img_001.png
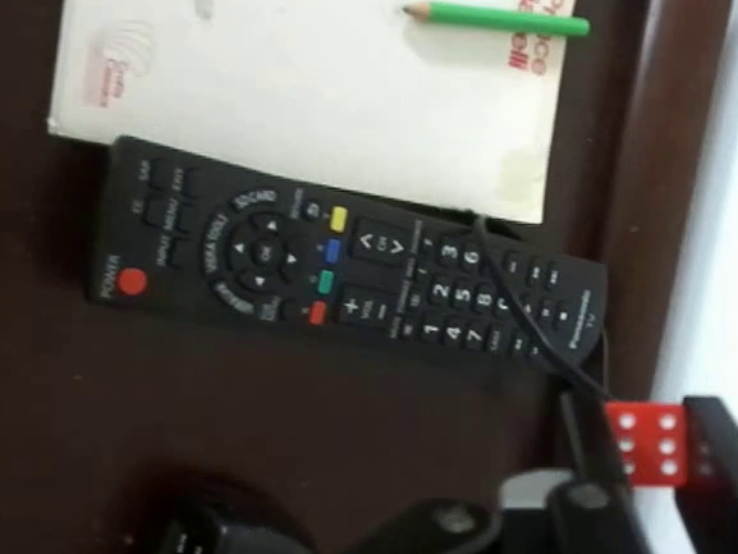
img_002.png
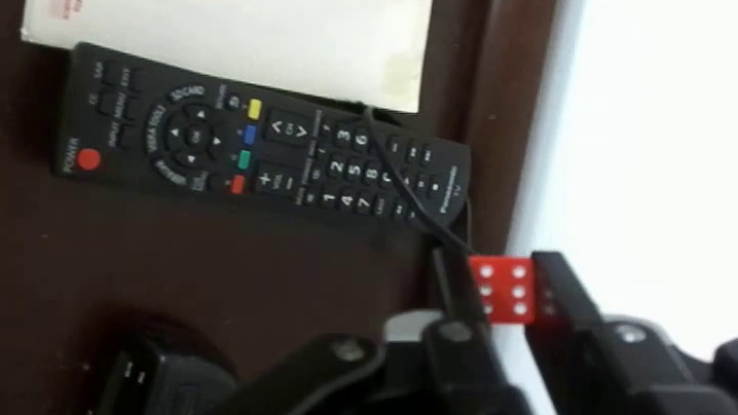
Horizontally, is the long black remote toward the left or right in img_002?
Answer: left
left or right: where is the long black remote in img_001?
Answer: left
